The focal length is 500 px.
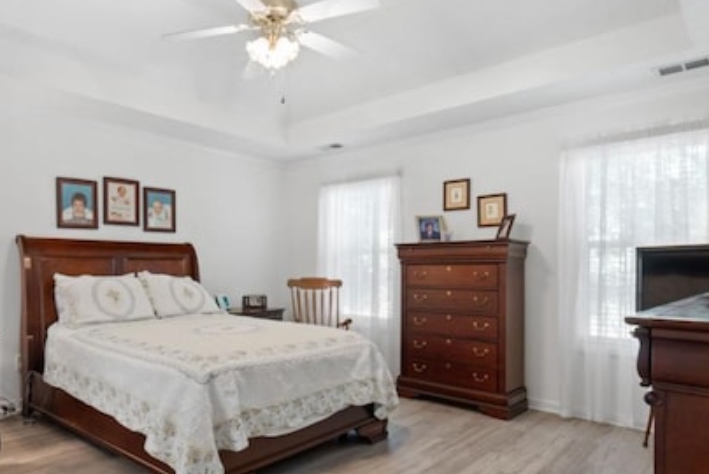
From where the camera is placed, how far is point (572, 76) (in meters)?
3.90

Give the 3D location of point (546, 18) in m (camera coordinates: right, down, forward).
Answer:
(1.28, -1.49, 3.81)

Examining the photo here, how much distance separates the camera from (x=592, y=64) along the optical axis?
3.83m

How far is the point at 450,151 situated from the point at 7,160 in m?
3.93

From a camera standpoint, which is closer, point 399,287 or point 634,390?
point 634,390

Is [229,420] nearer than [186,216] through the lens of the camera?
Yes

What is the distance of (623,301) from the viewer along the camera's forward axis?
161 inches

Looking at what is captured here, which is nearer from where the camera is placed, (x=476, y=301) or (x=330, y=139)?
(x=476, y=301)

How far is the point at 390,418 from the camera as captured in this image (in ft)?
13.0

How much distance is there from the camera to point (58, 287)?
3.70 metres

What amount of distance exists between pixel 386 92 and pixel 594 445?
3256 mm

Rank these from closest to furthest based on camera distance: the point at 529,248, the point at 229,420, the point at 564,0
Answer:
1. the point at 229,420
2. the point at 564,0
3. the point at 529,248

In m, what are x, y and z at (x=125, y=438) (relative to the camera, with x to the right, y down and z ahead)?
(-1.31, 1.16, 2.62)

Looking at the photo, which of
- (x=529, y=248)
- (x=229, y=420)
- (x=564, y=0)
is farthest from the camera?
(x=529, y=248)

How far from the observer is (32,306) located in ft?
12.0

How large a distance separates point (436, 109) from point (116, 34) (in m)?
2.66

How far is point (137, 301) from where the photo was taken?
12.7 feet

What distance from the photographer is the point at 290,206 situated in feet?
20.3

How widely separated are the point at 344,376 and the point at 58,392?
6.75 feet

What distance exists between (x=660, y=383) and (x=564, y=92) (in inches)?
130

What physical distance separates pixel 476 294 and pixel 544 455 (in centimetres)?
135

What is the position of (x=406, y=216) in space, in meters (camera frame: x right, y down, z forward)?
(0.48, -0.19, 5.23)

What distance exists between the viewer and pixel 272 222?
608 centimetres
